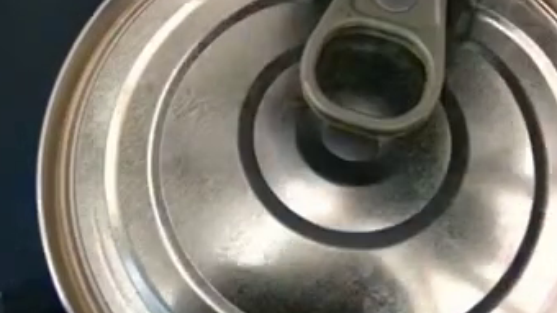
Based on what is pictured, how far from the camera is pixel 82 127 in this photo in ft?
0.264

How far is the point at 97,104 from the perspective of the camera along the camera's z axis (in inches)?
3.22

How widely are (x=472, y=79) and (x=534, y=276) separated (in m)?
0.031

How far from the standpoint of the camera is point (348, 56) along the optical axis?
8.3 centimetres

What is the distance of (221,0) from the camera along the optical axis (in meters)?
0.087

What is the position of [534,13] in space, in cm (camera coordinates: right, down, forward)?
(4.1, -2.3, 8.5)

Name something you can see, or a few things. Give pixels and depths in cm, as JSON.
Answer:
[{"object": "can", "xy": [351, 187], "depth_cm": 8.0}]

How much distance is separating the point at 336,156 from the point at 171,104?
0.027 meters

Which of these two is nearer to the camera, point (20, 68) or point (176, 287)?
point (176, 287)

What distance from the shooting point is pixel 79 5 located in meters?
0.156

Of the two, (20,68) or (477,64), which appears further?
(20,68)

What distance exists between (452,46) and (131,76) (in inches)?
2.04

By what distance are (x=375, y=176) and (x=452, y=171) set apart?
12 mm

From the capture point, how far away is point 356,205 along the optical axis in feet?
0.261

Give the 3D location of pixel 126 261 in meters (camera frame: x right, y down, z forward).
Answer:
(-0.022, 0.015, 0.076)

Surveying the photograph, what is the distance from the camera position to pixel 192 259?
77mm

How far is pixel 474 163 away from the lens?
0.081 meters
